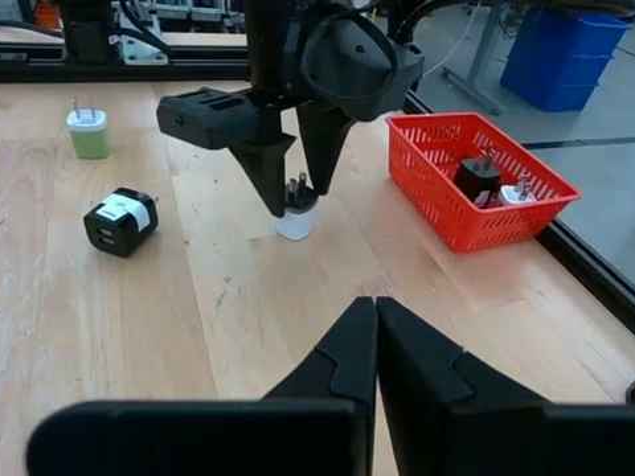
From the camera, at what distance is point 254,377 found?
25.2 cm

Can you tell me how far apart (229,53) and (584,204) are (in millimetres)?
2015

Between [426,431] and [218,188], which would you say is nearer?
[426,431]

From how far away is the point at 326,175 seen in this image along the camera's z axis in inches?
13.40

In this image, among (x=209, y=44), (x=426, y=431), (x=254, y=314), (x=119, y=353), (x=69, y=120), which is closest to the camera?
(x=426, y=431)

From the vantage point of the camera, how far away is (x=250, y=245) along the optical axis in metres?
0.335

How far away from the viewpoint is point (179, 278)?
302 mm

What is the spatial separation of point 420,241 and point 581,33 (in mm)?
2874

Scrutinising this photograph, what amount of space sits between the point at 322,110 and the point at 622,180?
2549 millimetres

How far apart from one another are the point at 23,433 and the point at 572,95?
3374 millimetres

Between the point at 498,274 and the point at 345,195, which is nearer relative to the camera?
the point at 498,274

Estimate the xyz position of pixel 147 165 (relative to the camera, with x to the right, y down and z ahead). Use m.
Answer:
(-0.156, -0.066, 0.398)

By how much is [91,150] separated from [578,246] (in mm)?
436

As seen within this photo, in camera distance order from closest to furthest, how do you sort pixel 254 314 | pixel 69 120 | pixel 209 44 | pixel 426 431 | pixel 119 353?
pixel 426 431, pixel 119 353, pixel 254 314, pixel 69 120, pixel 209 44

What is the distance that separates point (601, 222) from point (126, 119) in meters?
2.107

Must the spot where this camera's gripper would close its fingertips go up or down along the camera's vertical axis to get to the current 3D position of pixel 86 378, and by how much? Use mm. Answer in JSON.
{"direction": "down", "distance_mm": 59}

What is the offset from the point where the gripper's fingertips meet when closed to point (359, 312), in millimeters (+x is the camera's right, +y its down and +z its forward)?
(-5, -3, -17)

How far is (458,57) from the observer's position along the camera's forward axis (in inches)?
126.54

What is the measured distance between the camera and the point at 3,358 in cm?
24.2

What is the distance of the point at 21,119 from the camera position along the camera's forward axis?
43.1 cm

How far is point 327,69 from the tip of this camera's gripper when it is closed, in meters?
0.179

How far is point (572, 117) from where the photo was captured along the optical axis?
2.835m

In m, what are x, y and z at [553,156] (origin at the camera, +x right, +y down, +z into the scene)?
(1.339, -0.461, 2.366)

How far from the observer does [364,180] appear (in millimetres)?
422

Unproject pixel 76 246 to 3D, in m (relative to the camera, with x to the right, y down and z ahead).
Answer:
(-0.174, 0.006, 0.313)

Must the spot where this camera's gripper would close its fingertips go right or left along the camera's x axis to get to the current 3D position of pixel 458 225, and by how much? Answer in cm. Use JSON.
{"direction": "right", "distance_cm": 9.9}

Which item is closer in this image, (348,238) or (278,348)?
(278,348)
